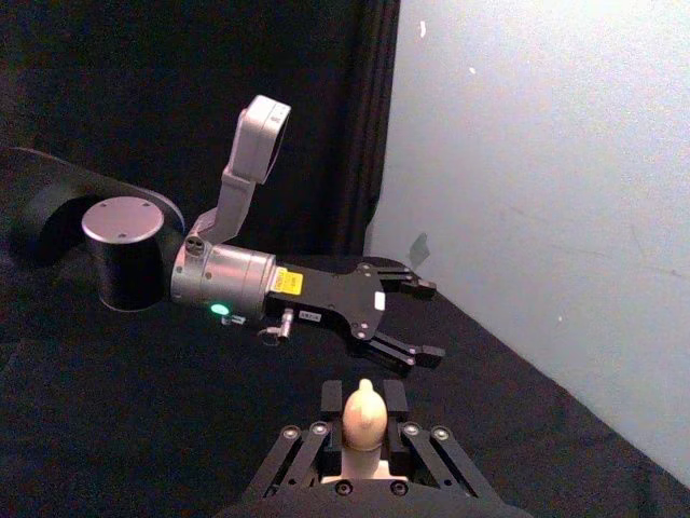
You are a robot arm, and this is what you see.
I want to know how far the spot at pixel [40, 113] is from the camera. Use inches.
30.7in

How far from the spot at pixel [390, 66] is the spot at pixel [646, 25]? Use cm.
54.9cm

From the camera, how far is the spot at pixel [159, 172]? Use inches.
34.6in

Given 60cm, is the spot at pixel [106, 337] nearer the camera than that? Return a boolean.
true

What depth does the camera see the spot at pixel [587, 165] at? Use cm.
49.2cm

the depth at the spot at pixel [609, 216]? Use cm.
46.5cm

